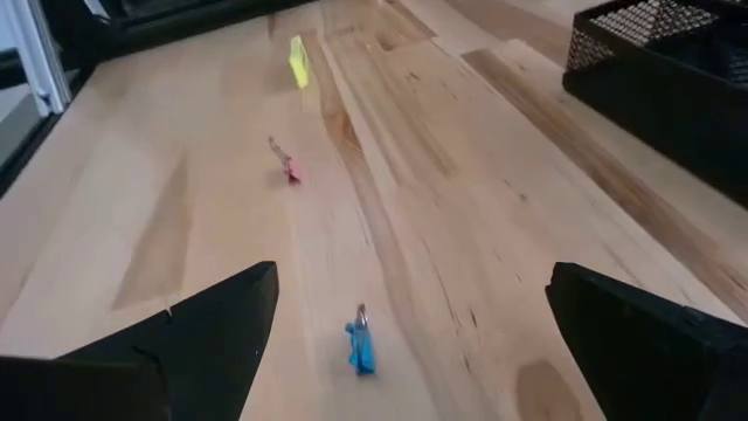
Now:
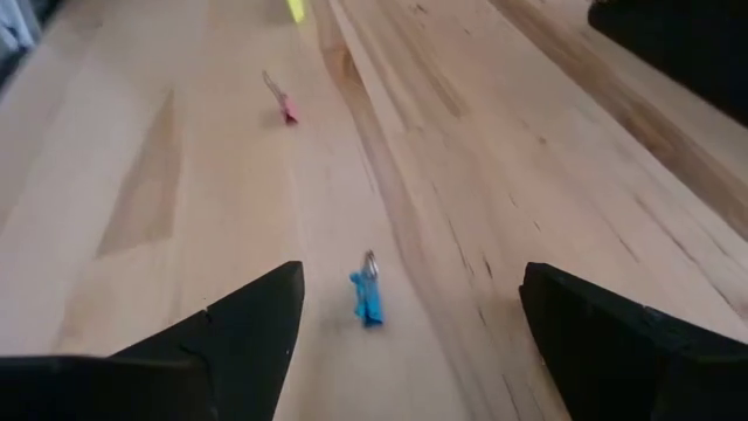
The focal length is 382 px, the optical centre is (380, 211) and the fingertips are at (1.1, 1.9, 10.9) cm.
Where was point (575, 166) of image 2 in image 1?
[554, 222]
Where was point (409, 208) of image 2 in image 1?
[401, 263]
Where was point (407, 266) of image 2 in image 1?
[398, 318]
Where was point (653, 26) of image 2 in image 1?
[619, 93]
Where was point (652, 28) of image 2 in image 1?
[618, 95]
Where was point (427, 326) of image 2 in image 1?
[416, 375]
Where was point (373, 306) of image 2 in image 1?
[365, 355]
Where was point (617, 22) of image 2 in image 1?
[590, 88]
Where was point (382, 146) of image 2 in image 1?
[377, 204]
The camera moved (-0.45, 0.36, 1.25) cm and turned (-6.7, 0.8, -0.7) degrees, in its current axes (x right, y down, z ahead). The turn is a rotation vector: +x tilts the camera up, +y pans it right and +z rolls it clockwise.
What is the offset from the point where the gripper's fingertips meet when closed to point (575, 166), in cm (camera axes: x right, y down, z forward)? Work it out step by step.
Same point in image 1: (554, 222)
Lens distortion: small
With the camera's turn undone = (554, 222) rotated by (6.7, -0.8, 0.7) degrees = (548, 179)
Shift in x = 548 - 575 = -27 px
Pixels from centre = 548 - 380 = 168 px
Depth = (focal length · move right - pixels from centre · move ahead) / shift = (382 · (-0.45) - 168 · 1.25) / (-27) = (-171.9 - 210) / (-27) = -381.9 / (-27) = 14.1 cm
Right of the camera = (x - centre x) · depth / focal length = (575 - 380) · 14.1 / 382 = 7.2 cm
Down from the camera = (y - centre y) · depth / focal length = (166 - 211) · 14.1 / 382 = -1.7 cm
Offset = (right, down, depth) - fingertips = (7.2, -1.7, 14.1) - (1.1, 1.9, 10.9) = (6.1, -3.6, 3.2) cm
Would the fingertips close on that exact spot? no
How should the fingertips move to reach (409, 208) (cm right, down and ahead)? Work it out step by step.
Same point in image 1: (401, 263)
Lens distortion: small
With the camera's turn undone = (401, 263) rotated by (6.7, -0.8, 0.7) degrees = (395, 218)
Shift in x = 395 - 409 = -14 px
Pixels from centre = 395 - 380 = 15 px
Depth = (focal length · move right - pixels from centre · move ahead) / shift = (382 · (-0.45) - 15 · 1.25) / (-14) = (-171.9 - 18.75) / (-14) = -190.65 / (-14) = 13.6 cm
Right of the camera = (x - centre x) · depth / focal length = (409 - 380) · 13.6 / 382 = 1.0 cm
Down from the camera = (y - centre y) · depth / focal length = (208 - 211) · 13.6 / 382 = -0.1 cm
Offset = (right, down, depth) - fingertips = (1.0, -0.1, 13.6) - (1.1, 1.9, 10.9) = (-0.1, -2.0, 2.7) cm
Would the fingertips close on that exact spot? no
